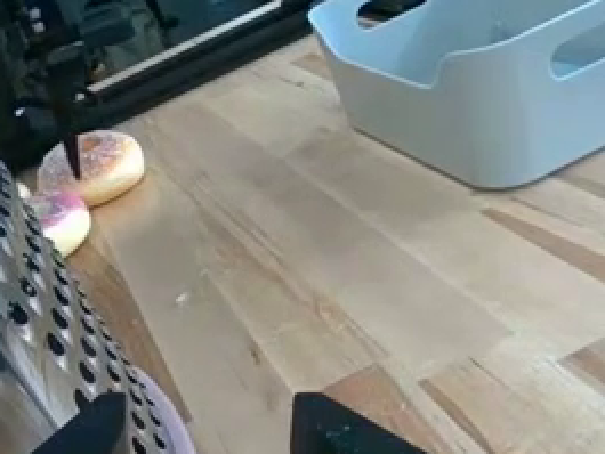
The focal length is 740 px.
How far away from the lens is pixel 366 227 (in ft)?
1.406

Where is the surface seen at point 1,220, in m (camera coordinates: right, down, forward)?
(-0.087, -0.002, 0.204)

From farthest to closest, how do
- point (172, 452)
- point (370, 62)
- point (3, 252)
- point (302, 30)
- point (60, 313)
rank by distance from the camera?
1. point (302, 30)
2. point (370, 62)
3. point (172, 452)
4. point (60, 313)
5. point (3, 252)

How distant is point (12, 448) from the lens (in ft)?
0.594

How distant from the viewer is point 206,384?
339 millimetres

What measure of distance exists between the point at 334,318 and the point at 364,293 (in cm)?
2.3

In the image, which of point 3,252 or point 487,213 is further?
point 487,213

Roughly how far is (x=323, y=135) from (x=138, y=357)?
0.243 m

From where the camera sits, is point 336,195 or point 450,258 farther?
point 336,195

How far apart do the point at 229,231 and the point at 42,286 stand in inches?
9.95

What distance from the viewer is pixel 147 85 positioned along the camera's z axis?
2.471 ft

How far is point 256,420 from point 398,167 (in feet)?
0.710

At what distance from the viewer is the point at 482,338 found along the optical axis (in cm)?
32.5

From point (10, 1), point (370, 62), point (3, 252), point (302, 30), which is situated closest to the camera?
point (3, 252)

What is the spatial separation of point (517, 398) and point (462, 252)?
0.344 feet

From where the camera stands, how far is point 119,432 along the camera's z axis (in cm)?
8.6

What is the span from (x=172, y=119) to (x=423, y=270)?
36.5 cm

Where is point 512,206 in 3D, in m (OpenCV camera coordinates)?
(0.103, -0.009, 0.409)

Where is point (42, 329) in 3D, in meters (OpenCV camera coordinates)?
(-0.073, 0.029, 0.198)

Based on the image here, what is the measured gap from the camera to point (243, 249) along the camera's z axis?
439 mm

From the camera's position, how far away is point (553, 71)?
0.404 metres

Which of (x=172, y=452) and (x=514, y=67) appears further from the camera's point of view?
(x=514, y=67)

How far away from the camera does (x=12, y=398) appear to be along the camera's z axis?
18.1cm
